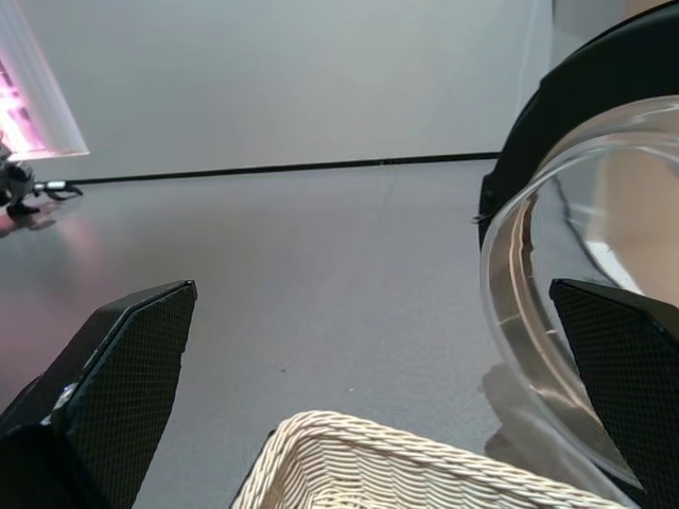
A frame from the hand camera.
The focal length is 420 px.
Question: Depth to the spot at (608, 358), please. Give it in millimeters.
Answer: 84 mm.

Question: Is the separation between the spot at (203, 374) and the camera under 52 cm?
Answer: No.

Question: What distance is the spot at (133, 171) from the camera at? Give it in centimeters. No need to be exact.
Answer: 224 cm.

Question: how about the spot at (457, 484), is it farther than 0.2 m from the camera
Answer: Yes.

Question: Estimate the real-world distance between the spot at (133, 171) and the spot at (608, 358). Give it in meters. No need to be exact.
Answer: 2.50 m.

